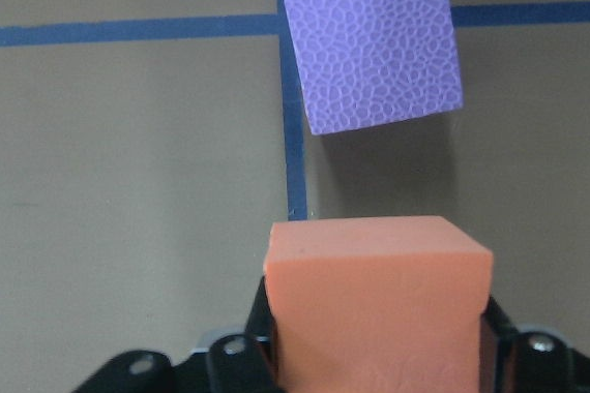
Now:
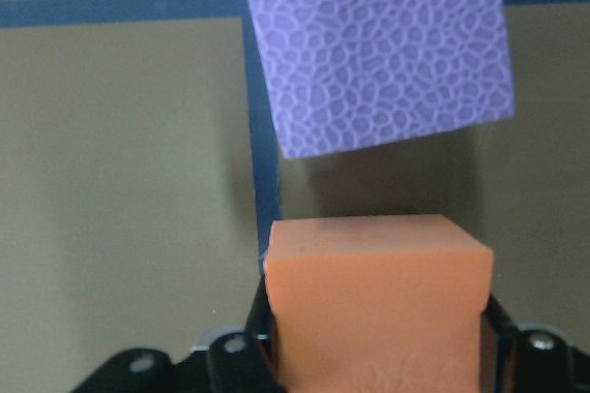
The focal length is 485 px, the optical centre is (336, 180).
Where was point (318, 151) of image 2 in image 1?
[334, 130]
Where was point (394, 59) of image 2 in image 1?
[384, 69]
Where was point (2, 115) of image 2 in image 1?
[103, 105]
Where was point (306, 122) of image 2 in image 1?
[327, 110]
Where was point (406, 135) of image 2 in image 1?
[391, 120]
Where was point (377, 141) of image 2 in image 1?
[372, 123]
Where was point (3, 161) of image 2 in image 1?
[103, 139]
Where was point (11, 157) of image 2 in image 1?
[109, 136]
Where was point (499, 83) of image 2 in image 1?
[452, 85]
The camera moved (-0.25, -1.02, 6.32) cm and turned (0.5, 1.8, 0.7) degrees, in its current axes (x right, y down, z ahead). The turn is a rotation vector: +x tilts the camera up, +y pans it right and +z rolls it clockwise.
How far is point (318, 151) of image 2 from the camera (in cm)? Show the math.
Same point in image 1: (334, 130)
Lens distortion: small
Without the rotation = (334, 130) rotated by (-0.5, -1.8, -0.7) degrees = (318, 134)
Parallax in y = 134 − 151 = -17 px
Pixels from centre = 134 − 180 = -46 px
Depth = (focal length × move down − pixels from centre × move ahead) / parallax = (485 × (-1.02) − (-46) × 6.32) / (-17) = (-494.7 − (-290.72)) / (-17) = -203.98 / (-17) = 12.0 cm
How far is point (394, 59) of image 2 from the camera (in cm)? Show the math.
Same point in image 1: (384, 69)
Lens distortion: small
Without the rotation = (384, 69) rotated by (-0.5, -1.8, -0.7) degrees = (367, 73)
Parallax in x = 367 − 394 = -27 px
Pixels from centre = 367 − 336 = 31 px
Depth = (focal length × move right − pixels from centre × move ahead) / parallax = (485 × (-0.25) − 31 × 6.32) / (-27) = (-121.25 − 195.92) / (-27) = -317.17 / (-27) = 11.7 cm
